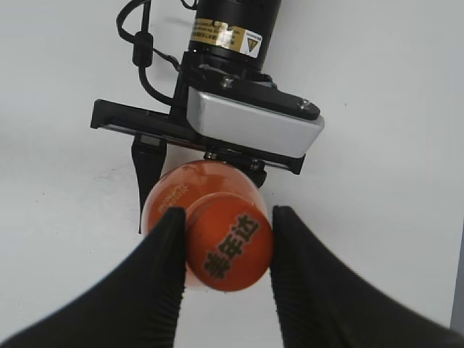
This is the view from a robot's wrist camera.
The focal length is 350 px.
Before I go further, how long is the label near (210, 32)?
0.058 m

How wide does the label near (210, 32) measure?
0.017 m

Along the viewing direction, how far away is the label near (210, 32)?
0.286 m

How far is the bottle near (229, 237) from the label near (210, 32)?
0.219 m

